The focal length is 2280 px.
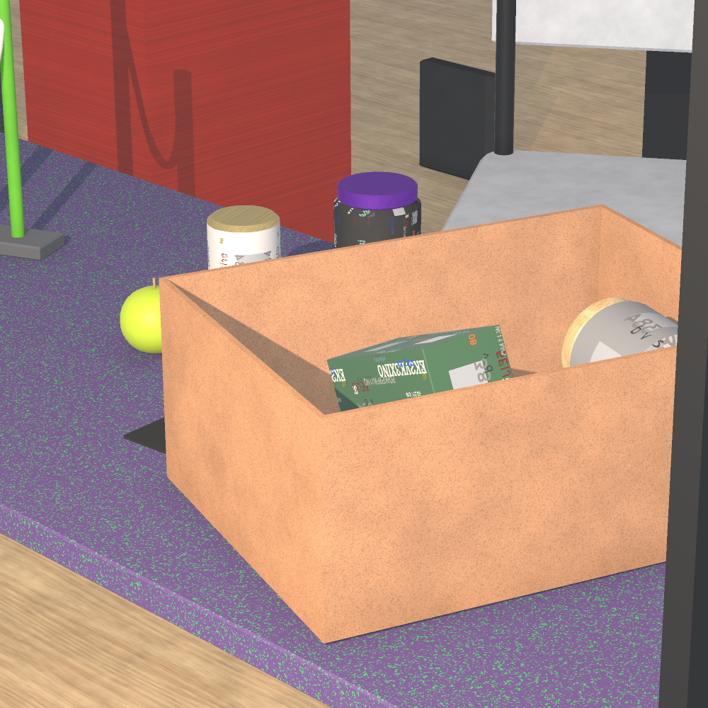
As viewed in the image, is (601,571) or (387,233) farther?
(387,233)

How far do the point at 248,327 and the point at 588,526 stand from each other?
33.4 cm

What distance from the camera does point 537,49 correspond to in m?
5.640

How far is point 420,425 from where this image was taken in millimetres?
1548

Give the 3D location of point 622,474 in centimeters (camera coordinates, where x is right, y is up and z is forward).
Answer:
(19.3, -8.6, 164.0)

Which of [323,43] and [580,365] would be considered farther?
[323,43]

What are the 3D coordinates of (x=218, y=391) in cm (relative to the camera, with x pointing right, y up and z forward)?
(-10.0, -2.7, 168.4)

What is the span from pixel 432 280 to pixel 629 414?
0.969ft

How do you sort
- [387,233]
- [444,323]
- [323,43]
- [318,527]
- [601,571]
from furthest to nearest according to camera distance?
[323,43]
[387,233]
[444,323]
[601,571]
[318,527]

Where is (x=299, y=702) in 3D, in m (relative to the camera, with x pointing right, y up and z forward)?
(-0.066, -0.425, 2.776)

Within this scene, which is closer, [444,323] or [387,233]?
[444,323]

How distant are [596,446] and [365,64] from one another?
398.2 centimetres

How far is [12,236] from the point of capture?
233.0 cm

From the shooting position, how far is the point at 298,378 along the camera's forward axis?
1.844 meters

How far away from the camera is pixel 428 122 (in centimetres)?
471.0

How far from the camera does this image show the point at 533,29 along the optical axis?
3.230m

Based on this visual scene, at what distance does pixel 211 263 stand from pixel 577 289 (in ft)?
1.125

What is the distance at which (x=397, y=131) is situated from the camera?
5002mm

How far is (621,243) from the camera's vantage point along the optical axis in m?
1.895

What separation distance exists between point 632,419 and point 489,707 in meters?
0.250

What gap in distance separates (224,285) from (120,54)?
1.310 m

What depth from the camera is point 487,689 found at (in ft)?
4.999

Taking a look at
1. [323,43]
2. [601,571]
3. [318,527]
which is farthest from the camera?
[323,43]
